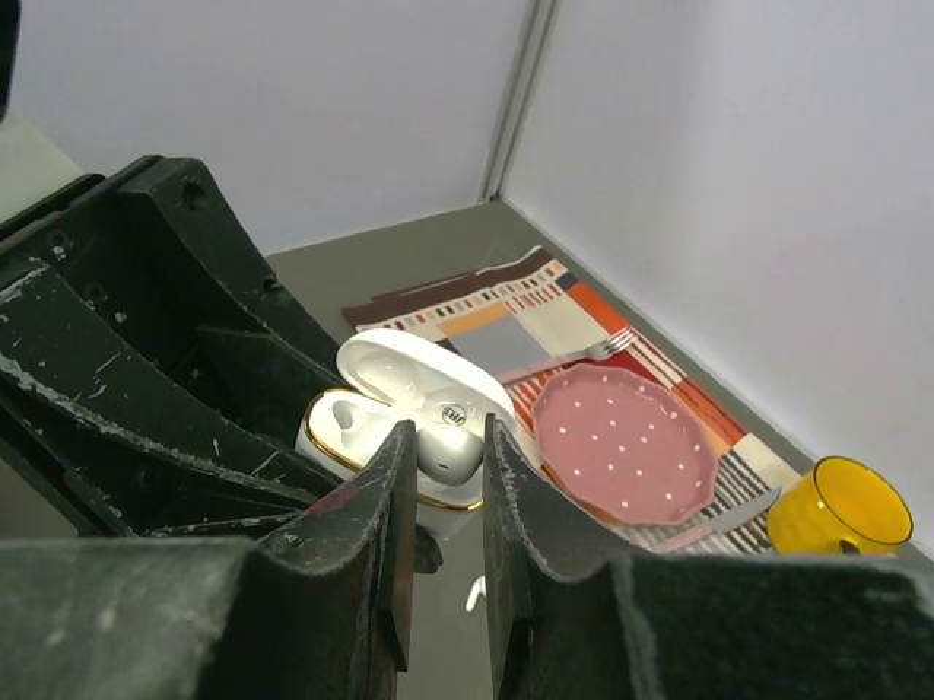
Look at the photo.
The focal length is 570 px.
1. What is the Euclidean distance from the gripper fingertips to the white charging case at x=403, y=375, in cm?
2.3 cm
